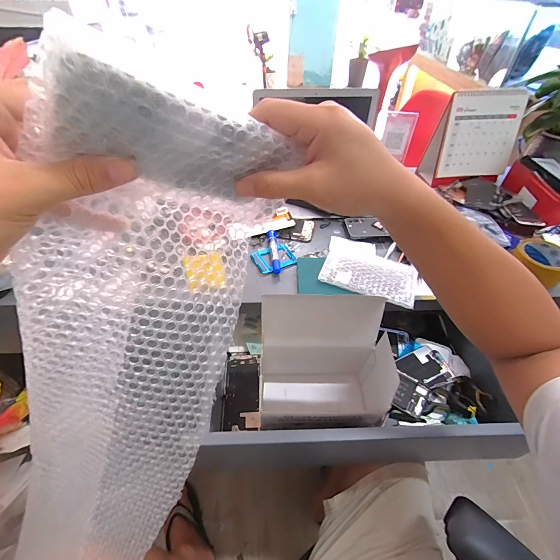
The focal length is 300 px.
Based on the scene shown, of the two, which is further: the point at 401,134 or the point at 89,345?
the point at 401,134

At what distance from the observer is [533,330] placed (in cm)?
29.1

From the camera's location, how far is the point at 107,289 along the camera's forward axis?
23.2 centimetres

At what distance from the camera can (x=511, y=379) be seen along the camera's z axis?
317mm

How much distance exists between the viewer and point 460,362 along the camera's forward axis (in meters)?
0.629

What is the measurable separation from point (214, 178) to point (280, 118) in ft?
0.223

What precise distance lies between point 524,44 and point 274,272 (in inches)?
99.17

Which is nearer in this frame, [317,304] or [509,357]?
[509,357]

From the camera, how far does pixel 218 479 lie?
0.939 meters

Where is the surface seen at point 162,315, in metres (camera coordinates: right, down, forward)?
(-0.105, 0.032, 0.266)

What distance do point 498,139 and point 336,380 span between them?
2.559ft

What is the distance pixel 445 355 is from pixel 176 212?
629 millimetres

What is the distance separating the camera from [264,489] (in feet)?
2.916

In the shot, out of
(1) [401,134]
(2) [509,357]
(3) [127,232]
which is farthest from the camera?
(1) [401,134]

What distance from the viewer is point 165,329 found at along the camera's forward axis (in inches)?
10.70

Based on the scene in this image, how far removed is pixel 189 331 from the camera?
28.2 centimetres

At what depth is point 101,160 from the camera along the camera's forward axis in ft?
0.638

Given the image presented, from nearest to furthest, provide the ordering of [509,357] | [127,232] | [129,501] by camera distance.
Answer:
[127,232] < [509,357] < [129,501]

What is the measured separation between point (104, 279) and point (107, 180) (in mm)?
75

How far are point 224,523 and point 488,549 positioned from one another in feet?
2.480

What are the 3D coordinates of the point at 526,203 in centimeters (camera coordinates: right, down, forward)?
(63.7, -19.7, 76.8)

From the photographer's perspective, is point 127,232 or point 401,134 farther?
point 401,134

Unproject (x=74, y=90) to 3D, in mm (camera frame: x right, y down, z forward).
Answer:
(-108, -100, 156)
